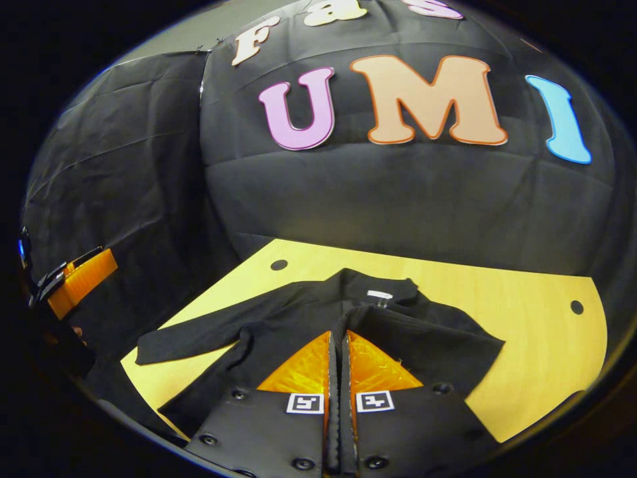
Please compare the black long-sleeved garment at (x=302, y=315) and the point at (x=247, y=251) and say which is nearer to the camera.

the black long-sleeved garment at (x=302, y=315)

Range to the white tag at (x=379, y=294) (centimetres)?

41.4 centimetres

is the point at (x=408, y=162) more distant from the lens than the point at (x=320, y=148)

no

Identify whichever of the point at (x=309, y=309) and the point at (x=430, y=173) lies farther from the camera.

the point at (x=430, y=173)

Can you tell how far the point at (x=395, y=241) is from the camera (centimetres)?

64.0 centimetres

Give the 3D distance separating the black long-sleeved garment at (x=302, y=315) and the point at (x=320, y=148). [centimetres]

53.5 centimetres

